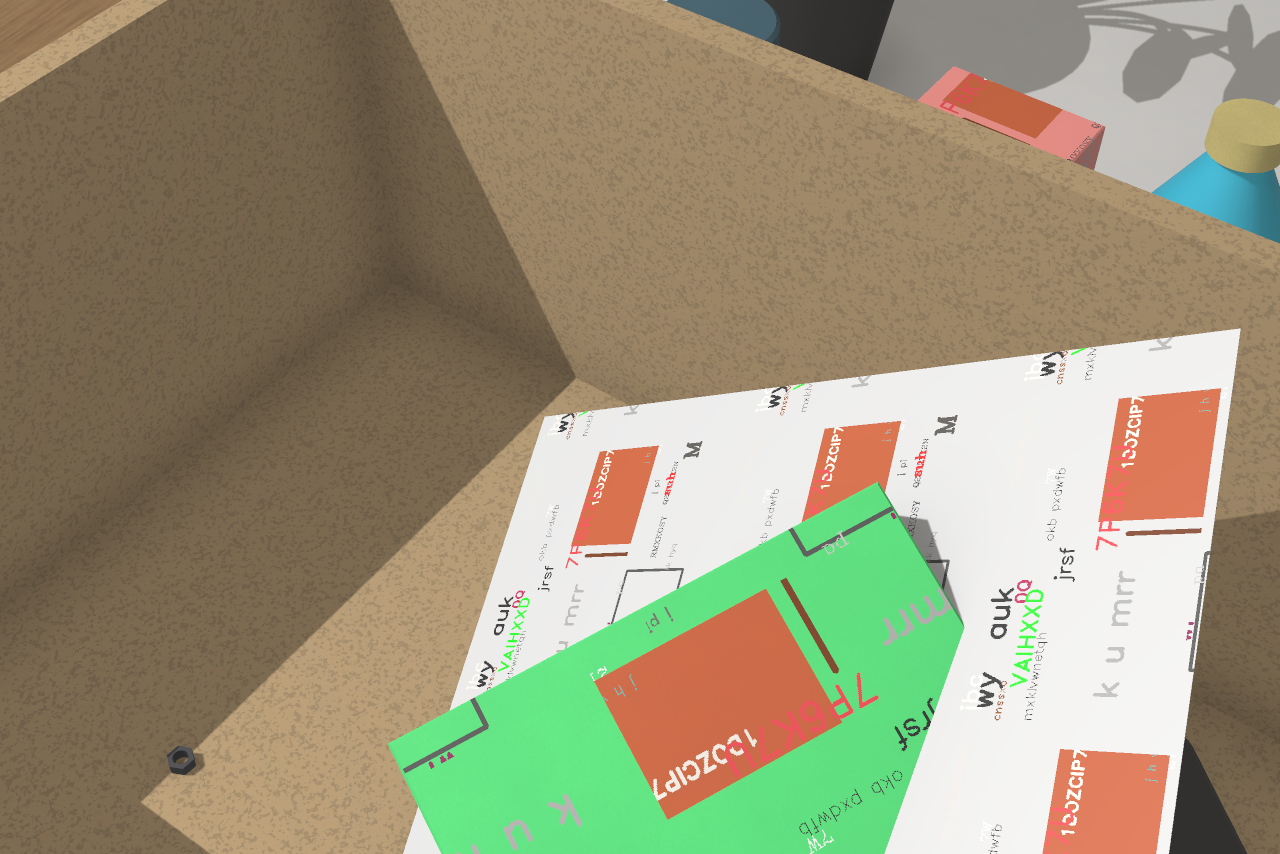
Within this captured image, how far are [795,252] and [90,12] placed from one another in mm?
1858

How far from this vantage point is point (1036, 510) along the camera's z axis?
490 millimetres

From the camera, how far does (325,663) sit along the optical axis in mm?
670

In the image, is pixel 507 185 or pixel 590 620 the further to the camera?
pixel 507 185

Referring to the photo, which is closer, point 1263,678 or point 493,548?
point 1263,678

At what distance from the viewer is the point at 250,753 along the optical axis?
0.641 m

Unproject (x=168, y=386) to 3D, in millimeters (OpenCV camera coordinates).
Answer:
(-209, -18, 715)

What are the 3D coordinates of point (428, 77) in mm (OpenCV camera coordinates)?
(-93, -153, 707)

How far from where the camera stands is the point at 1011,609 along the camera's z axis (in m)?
0.479

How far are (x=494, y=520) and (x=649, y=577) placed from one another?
0.498ft

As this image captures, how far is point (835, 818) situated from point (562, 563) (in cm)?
18.6

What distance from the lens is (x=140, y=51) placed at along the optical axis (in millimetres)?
615

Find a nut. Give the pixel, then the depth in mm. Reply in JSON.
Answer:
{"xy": [180, 754], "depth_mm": 638}

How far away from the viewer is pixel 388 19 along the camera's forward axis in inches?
27.52

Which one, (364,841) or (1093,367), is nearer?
(1093,367)

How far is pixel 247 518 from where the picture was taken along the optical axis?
723mm

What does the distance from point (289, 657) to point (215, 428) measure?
13.7 cm

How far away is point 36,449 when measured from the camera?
0.663m
